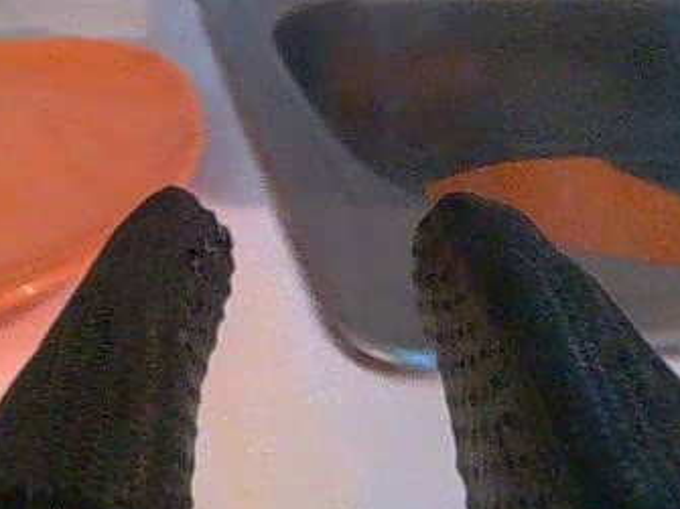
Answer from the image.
Along the viewing direction, how far away is point x=634, y=447? (Unit: m) Roughly is fine. Number only. Answer: 0.06
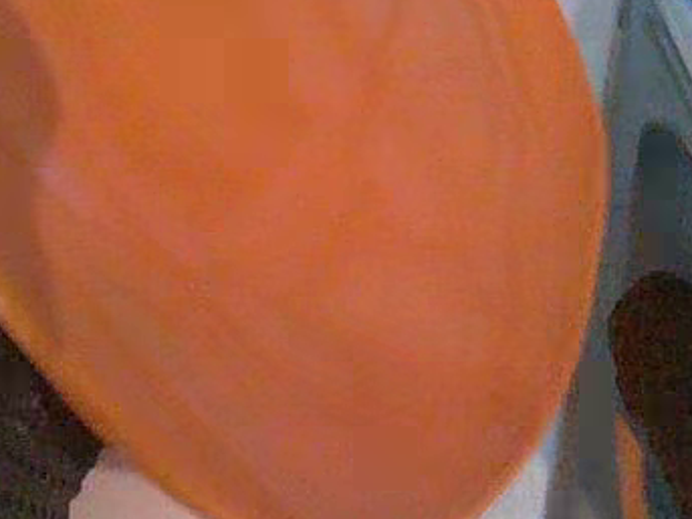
Along the viewing direction, how far away is point x=517, y=215? (Unit: m) Roughly is fine. Number only. Answer: 0.20
